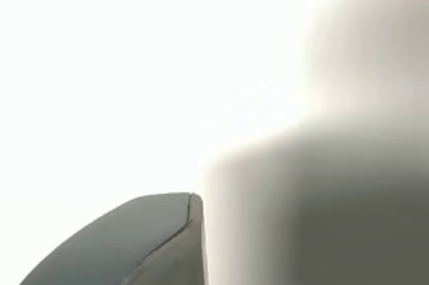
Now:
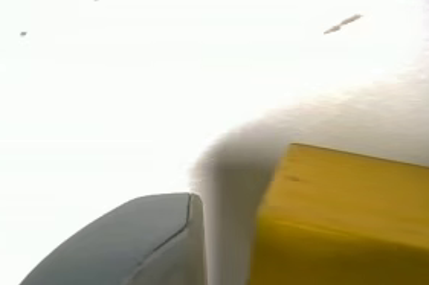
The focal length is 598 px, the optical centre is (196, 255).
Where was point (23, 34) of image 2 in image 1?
out of view
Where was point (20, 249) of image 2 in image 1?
out of view
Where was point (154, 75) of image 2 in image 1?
out of view
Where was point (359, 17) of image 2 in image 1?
out of view
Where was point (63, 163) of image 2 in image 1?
out of view
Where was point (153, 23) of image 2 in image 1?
out of view
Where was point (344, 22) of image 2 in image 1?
out of view
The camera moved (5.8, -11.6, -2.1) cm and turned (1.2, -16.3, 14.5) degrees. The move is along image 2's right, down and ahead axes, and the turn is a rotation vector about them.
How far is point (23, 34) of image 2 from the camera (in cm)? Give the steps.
In image 1: out of view, so can't triangulate
Depth ≈ 14.7 cm
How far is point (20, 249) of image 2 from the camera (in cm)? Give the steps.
In image 1: out of view, so can't triangulate
Depth ≈ 18.4 cm
